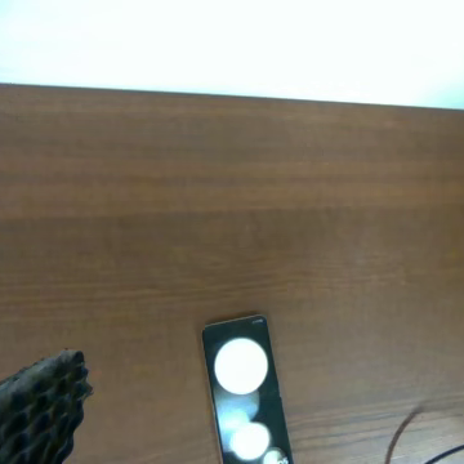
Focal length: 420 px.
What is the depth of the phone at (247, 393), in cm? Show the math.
True span ≈ 6.9 cm
Edges: (213, 400), (279, 388)
Span in the image = √((279 - 213)² + (400 - 388)²) = 67 px
Distance = focal length · true span / span in the image = 420 · 6.9 / 67 = 43.3 cm
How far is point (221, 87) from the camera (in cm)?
49.9
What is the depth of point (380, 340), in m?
0.496
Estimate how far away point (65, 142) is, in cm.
44.3
